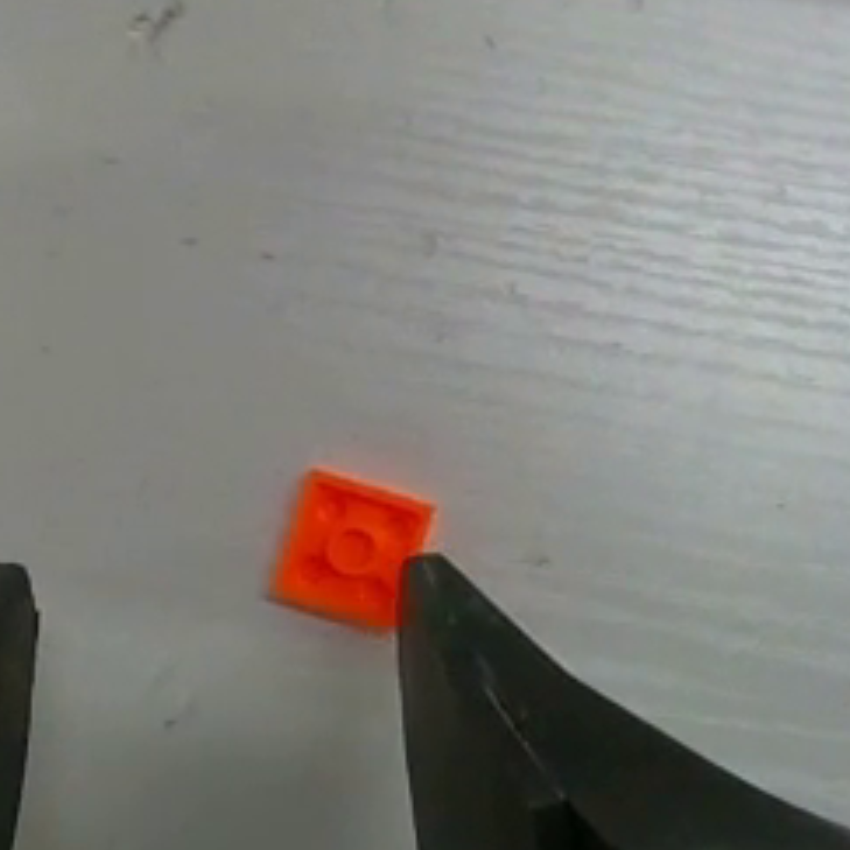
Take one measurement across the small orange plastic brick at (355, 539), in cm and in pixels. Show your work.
Real span ~ 1.7 cm
Edges: (329, 618), (372, 488)
Span in pixels = sqrt((372 - 329)**2 + (618 - 488)**2) = 137 px
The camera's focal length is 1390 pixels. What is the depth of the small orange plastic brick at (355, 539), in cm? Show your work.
Depth = focal length * real span / span in pixels = 1390 * 1.7 / 137 = 17.2 cm
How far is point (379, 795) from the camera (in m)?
0.168
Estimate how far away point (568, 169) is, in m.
0.173
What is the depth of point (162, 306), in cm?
17.6
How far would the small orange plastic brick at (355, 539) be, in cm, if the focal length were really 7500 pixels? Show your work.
Depth = focal length * real span / span in pixels = 7500 * 1.7 / 137 = 93.1 cm
